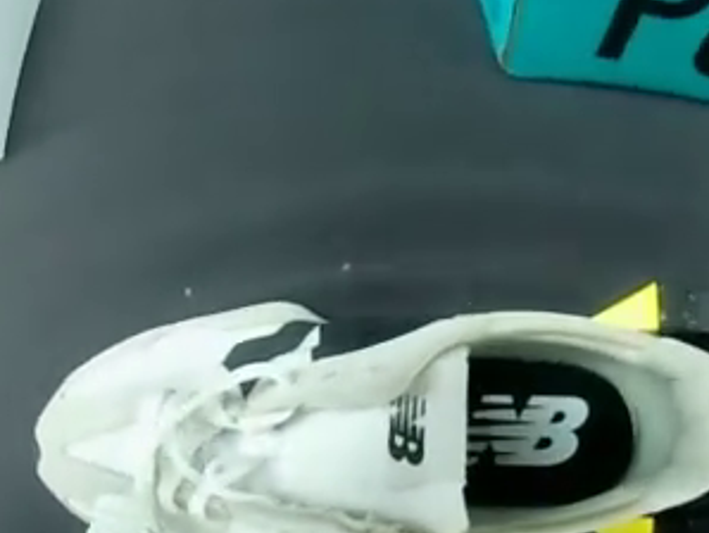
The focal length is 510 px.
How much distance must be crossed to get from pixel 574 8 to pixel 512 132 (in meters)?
0.081

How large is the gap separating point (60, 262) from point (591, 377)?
29.9cm

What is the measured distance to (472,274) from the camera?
0.800 ft

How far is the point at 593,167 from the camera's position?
25.4 cm

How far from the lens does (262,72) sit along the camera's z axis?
29.4 cm

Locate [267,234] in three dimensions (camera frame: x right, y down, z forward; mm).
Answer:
(-45, -18, 262)

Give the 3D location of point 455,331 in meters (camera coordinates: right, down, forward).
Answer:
(0.030, 0.019, 0.144)

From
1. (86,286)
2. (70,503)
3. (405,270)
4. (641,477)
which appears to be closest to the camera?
(641,477)

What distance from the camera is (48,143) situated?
0.307 meters

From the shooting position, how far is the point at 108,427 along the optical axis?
0.178 m

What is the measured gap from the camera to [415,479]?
0.395 feet

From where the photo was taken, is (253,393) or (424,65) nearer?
(253,393)

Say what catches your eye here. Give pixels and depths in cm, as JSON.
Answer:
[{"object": "shoe", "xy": [360, 439], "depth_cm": 13.5}]

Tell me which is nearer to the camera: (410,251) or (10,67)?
(410,251)

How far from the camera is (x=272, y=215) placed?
10.44 inches

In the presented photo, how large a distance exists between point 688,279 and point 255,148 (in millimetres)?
248

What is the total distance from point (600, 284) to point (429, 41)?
0.174 meters

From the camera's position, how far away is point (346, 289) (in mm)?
249
